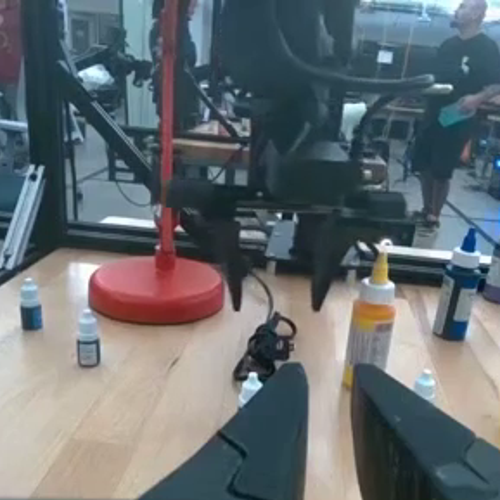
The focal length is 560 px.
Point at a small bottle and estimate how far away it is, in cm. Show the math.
Location: (87, 326)
Opposite edges: (89, 308), (89, 367)
Span in pixels = 367 − 308 = 59 px
True span ≈ 5.2 cm
Distance = focal length × true span / span in pixels = 560 × 5.2 / 59 = 49.4 cm
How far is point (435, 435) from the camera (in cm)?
7.7
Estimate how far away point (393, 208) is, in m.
0.422
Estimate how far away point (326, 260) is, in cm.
43.8
